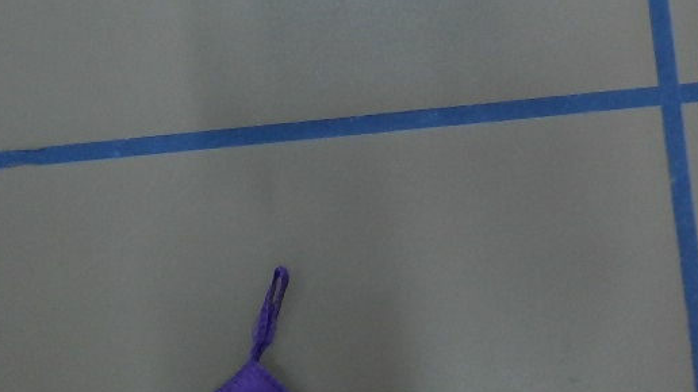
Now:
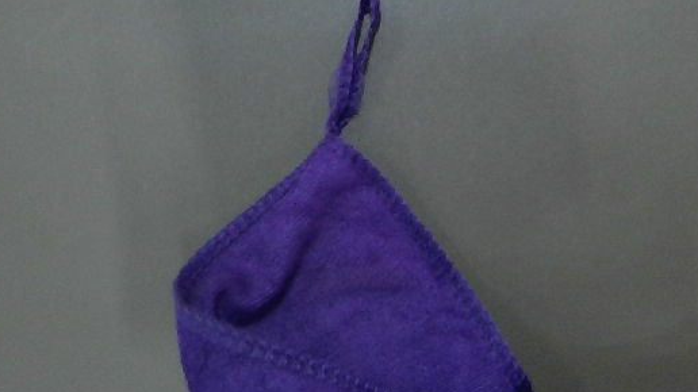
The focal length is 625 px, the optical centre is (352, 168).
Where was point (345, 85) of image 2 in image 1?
[263, 327]
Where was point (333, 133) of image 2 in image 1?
[254, 358]
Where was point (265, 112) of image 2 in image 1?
[213, 339]
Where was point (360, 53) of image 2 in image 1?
[273, 305]
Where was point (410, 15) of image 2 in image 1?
[308, 279]
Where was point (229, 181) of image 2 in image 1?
[188, 384]
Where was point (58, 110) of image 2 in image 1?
[78, 331]
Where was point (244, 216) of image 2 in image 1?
out of view
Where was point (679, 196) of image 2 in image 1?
out of view
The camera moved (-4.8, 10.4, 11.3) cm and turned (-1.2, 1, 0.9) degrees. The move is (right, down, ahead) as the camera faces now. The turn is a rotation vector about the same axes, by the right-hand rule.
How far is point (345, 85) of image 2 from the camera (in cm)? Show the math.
Same point in image 1: (263, 327)
Lens distortion: small
Without the rotation = (263, 327) rotated by (1.2, -1, -0.9) degrees = (255, 315)
Shift in y = 315 − 85 = 230 px
Pixels from centre = 315 − 168 = 147 px
Depth = (focal length × move down − pixels from centre × move ahead) ÷ shift = (625 × 10.4 − 147 × 11.3) ÷ 230 = (6500 − 1661.1) ÷ 230 = 4838.9 ÷ 230 = 21.0 cm
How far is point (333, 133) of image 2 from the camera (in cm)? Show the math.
Same point in image 1: (254, 358)
Lens distortion: small
Without the rotation = (254, 358) rotated by (1.2, -1, -0.9) degrees = (246, 346)
Shift in y = 346 − 133 = 213 px
Pixels from centre = 346 − 168 = 178 px
Depth = (focal length × move down − pixels from centre × move ahead) ÷ shift = (625 × 10.4 − 178 × 11.3) ÷ 213 = (6500 − 2011.4) ÷ 213 = 4488.6 ÷ 213 = 21.1 cm
